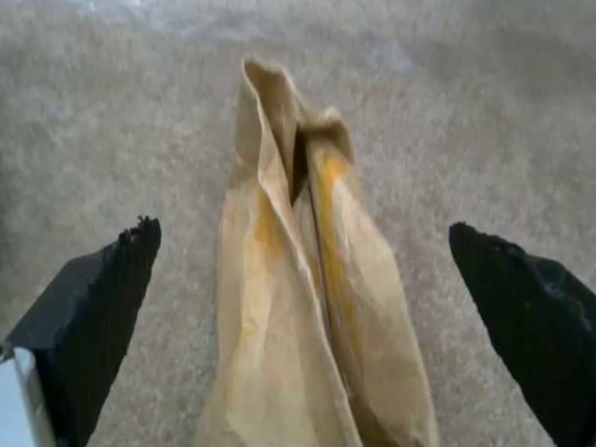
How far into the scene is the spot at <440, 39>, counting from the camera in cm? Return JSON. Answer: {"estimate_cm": 35.8}
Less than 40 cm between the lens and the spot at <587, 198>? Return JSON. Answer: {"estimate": true}
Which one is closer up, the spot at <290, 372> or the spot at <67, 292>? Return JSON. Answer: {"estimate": "spot at <67, 292>"}
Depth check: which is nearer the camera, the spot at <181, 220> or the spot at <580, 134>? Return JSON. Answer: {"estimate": "spot at <181, 220>"}
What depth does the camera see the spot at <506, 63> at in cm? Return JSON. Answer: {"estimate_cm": 34.9}
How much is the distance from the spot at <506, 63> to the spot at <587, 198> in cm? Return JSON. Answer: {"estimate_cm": 12.6}
